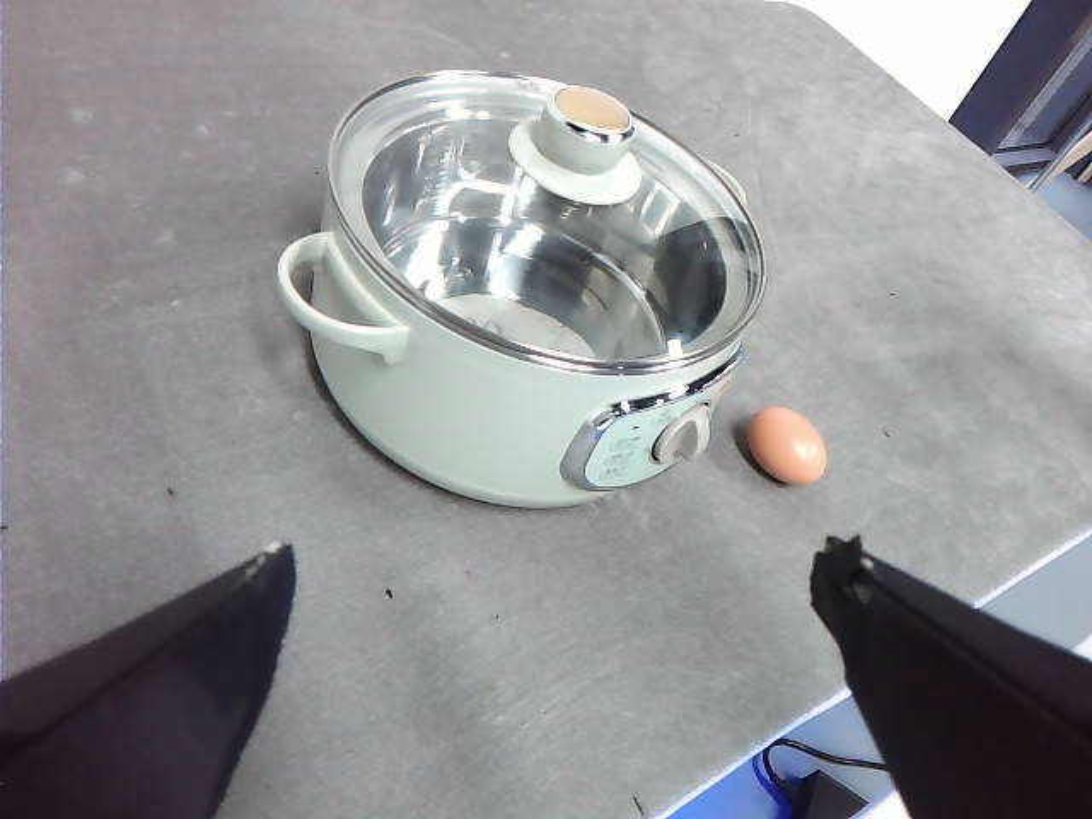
Suppose the photo is turned upside down. Does the knob located at (685, 439) end up nearer the bottom than the lid located at (524, 265)?
A) yes B) no
Answer: B
Reading the picture as a north-up map, is the lid located at (524, 265) further south than the knob located at (685, 439)?
A) no B) yes
Answer: A
Suppose a fan blew on the egg located at (787, 444) from the side that faces the centre of the picture. Which way would it get pushed, left or right?
A) right B) left
Answer: A
Sweeping your eyes across the image from right to left, which do you reach first, the lid located at (524, 265) or the egg located at (787, 444)?
A) the egg B) the lid
Answer: A
Claim one: the egg located at (787, 444) is longer than the lid located at (524, 265). Claim two: the egg located at (787, 444) is shorter than the lid located at (524, 265). Which one can be accepted, claim one or claim two?
A) claim one B) claim two
Answer: B
